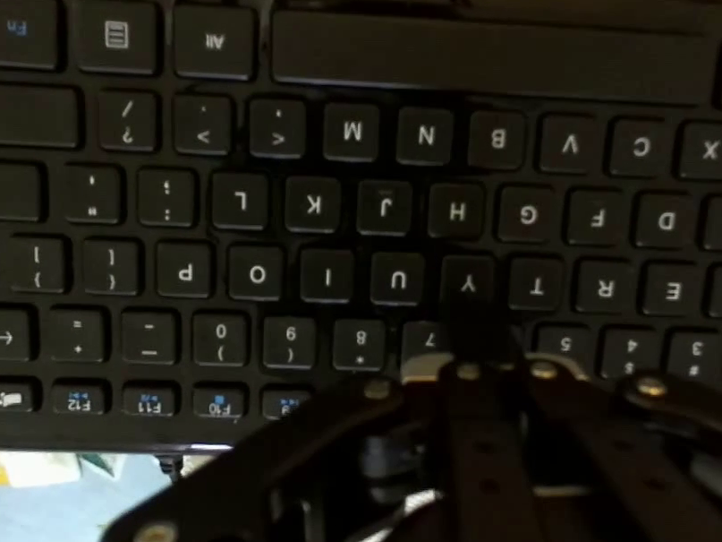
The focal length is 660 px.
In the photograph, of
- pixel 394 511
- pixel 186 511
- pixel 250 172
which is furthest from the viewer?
pixel 250 172

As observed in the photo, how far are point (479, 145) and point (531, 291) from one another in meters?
0.04

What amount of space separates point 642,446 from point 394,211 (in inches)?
3.51

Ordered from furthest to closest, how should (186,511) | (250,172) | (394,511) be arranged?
(250,172), (394,511), (186,511)

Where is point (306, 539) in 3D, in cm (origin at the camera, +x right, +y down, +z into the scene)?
(-0.9, 4.2, 10.3)

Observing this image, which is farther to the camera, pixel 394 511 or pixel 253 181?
pixel 253 181

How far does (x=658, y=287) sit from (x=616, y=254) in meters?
0.01

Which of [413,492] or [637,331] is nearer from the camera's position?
[413,492]

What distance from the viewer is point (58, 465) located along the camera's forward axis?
227 mm

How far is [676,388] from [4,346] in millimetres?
160

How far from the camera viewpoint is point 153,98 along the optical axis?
6.29 inches

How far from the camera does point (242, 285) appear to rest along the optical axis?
0.17m

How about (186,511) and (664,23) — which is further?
(664,23)

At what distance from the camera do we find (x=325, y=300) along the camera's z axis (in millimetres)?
174

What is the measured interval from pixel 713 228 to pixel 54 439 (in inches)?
7.46

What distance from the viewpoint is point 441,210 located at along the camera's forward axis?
171mm

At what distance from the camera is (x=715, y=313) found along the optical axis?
0.601 ft

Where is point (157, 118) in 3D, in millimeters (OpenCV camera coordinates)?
(-50, -38, 161)

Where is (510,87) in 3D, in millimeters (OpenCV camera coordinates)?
(37, -46, 165)

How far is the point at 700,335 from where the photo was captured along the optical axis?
185mm

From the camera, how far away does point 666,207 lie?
0.18 meters

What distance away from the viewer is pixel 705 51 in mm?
168

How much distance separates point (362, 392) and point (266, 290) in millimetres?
62
